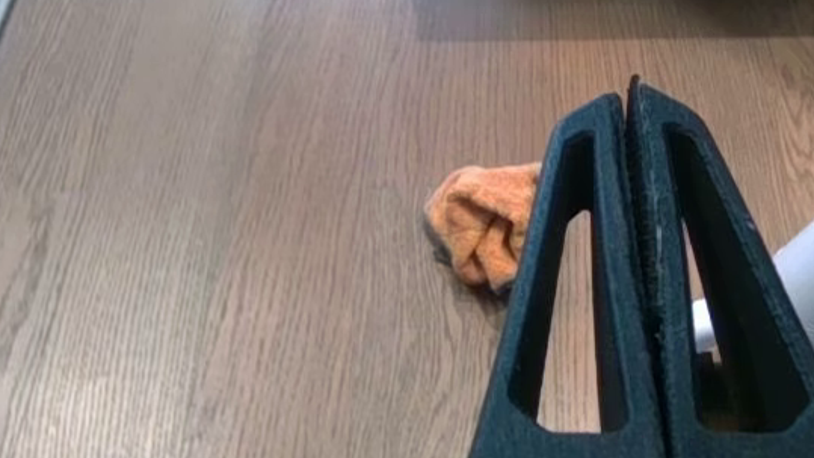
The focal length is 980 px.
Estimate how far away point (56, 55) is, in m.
0.975
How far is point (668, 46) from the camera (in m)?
1.010
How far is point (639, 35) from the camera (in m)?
1.018
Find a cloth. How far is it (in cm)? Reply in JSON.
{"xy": [476, 218], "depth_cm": 79.4}
